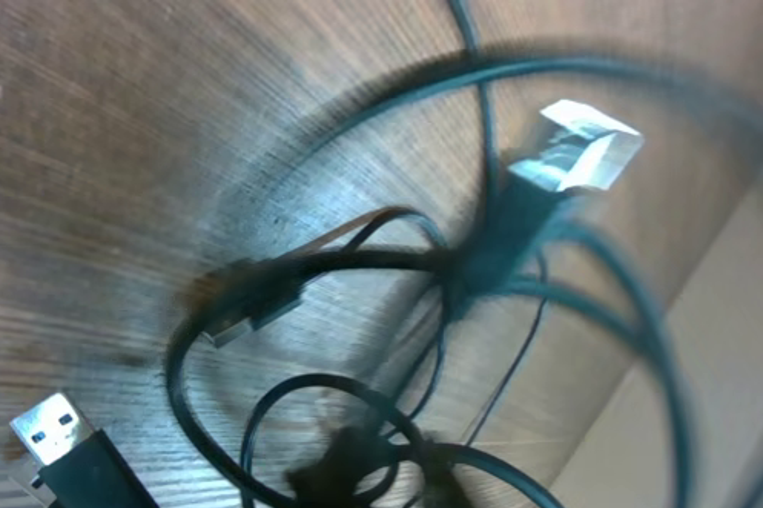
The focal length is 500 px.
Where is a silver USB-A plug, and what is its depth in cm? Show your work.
Pixel: (52, 427)
Endpoints: (35, 406), (69, 450)
Size in pixels = sqrt((69 - 35)^2 + (450 - 406)^2) = 56 px
Actual size ≈ 1.3 cm
Distance = focal length * actual size / size in pixels = 500 * 1.3 / 56 = 11.6 cm
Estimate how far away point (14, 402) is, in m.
0.12
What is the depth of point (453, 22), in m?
0.16
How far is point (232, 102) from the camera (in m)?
0.12
